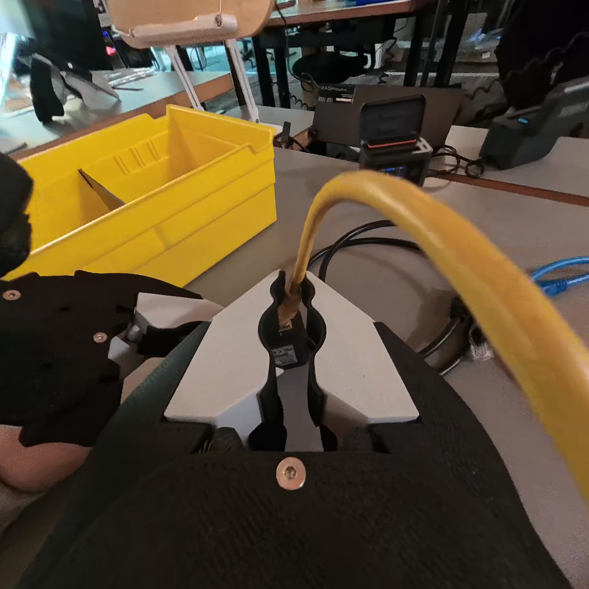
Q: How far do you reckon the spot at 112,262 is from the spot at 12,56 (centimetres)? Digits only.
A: 52.0
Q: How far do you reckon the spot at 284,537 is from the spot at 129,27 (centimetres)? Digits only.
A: 69.1
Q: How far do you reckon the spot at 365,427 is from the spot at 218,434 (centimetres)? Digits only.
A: 3.6
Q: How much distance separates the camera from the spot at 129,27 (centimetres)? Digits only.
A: 43.7
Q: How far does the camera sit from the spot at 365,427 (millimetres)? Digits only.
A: 63
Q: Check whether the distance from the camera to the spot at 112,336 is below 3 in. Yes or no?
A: No.
